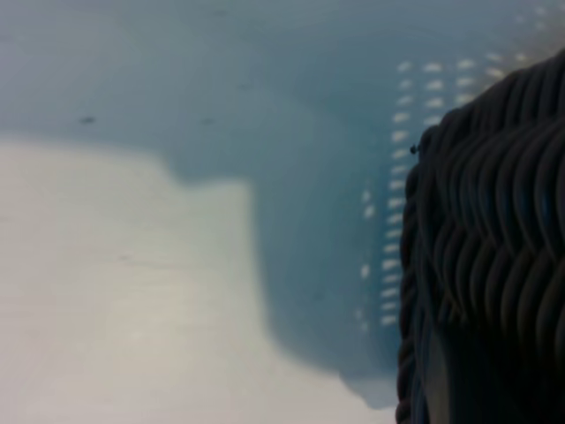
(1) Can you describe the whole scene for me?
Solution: A dark, woven object with a rope-like texture fills the right side of the view. Next to it is a pale, smooth surface with a large bluish shadow across it, and small bright spots of light show in the shadow. The picture is somewhat blurry.
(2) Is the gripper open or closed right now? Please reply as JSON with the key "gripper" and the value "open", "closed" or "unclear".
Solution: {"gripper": "unclear"}
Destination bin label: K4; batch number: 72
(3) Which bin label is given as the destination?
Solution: Bin K4
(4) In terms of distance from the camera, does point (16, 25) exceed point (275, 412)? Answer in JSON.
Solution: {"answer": false}
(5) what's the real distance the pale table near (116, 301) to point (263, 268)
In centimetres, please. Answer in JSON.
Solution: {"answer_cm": 5.5}
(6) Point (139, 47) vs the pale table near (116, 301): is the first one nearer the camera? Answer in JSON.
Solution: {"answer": true}
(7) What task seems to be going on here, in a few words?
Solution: Unclear from this view
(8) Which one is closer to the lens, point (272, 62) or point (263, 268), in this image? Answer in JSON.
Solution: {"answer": "point (272, 62)"}
